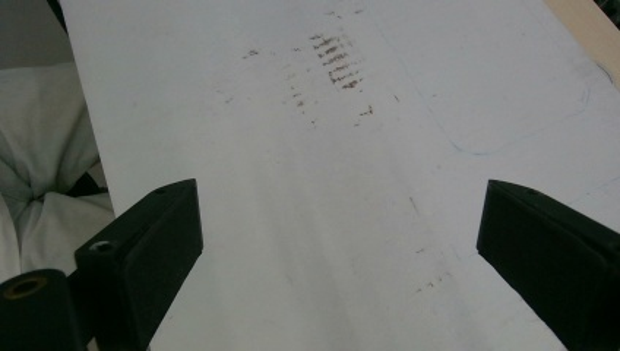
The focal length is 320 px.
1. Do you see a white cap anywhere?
No.
2. If I'm looking through this camera, how far away is the white sheet at (329, 192)? Answer in cm. Digits only. Write "unknown" for anything that's not in the picture.
27.9
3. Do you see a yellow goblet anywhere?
No.
4. What is the direct line distance between point (356, 287) and point (376, 291)? Answer in cm. Digits only.
1.7
